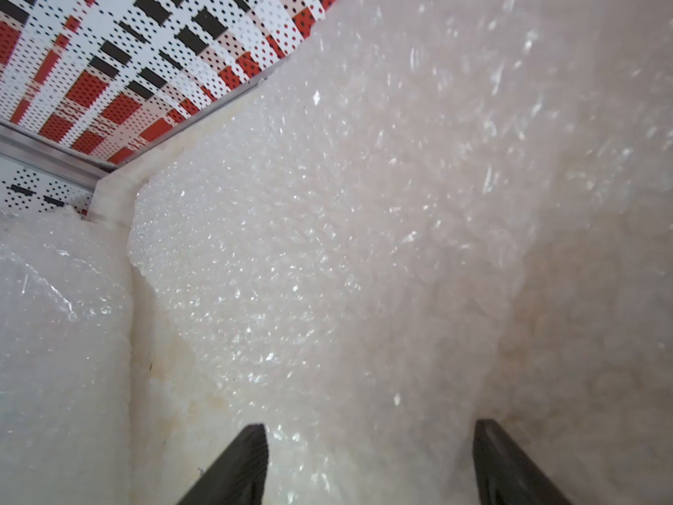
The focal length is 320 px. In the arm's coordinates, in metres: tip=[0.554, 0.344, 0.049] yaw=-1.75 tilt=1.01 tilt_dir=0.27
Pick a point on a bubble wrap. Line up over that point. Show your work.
Bubble wrap: at (17, 479)
Spot straight below the gripper: (413, 444)
Offset right in the image: about -0.210 m
Offset up in the image: about -0.023 m
Image right, in the arm's axes = (cos(yaw), sin(yaw)) = (cos(-1.75), sin(-1.75)) = (-0.178, -0.984)
Image up, in the arm's axes = (-sin(yaw), cos(yaw)) = (0.984, -0.178)
Move = offset right * image right + offset up * image up = -0.210 * (-0.178, -0.984) + (-0.023) * (0.984, -0.178) = (0.015, 0.211) m
New position = tip + move = (0.554, 0.344) + (0.015, 0.211) = (0.569, 0.555) m
Length of the move = sqrt(0.015^2 + 0.211^2) = 0.212 m
Lined up to begin with (within 0.02 m)? 0.212 >= 0.02, so no
